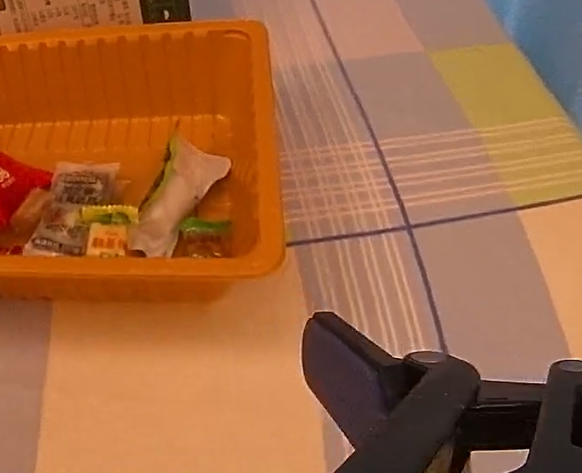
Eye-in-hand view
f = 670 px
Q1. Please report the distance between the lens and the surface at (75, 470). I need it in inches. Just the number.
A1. 12.4

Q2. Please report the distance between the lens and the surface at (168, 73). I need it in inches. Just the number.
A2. 17.8

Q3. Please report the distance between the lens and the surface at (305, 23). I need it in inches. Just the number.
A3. 21.9

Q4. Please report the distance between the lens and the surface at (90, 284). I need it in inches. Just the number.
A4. 13.7

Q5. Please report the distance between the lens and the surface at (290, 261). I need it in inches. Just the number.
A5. 15.9

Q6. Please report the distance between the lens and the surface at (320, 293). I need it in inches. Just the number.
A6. 15.3

